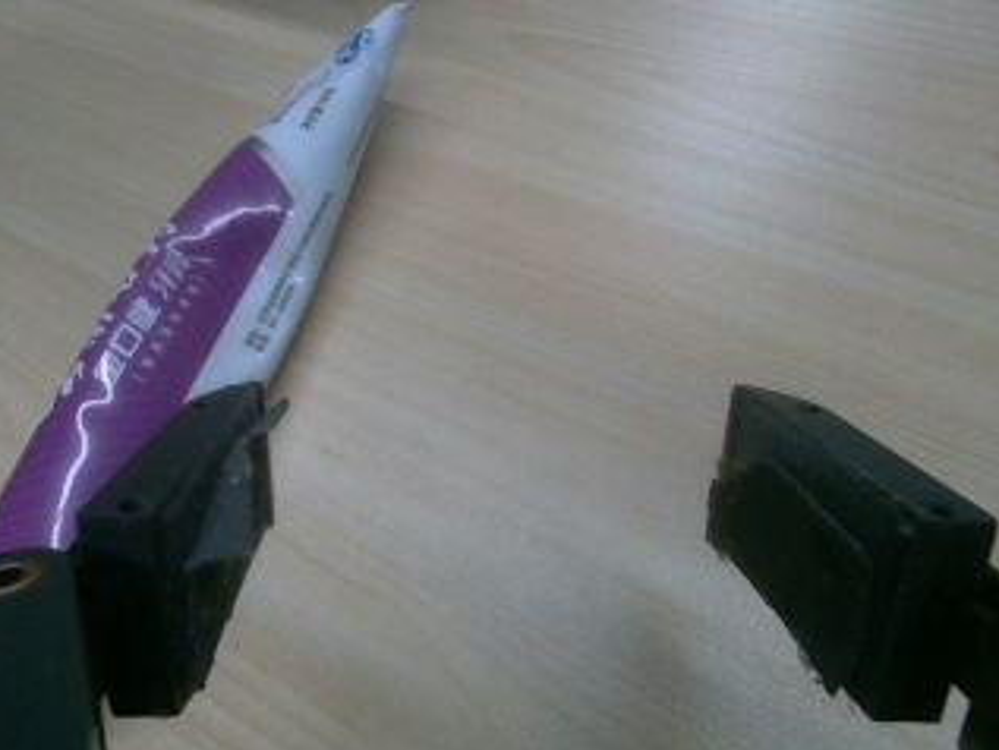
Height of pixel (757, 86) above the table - 0.0 centimeters
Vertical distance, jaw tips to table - 3.7 centimeters
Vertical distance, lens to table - 13.6 centimeters
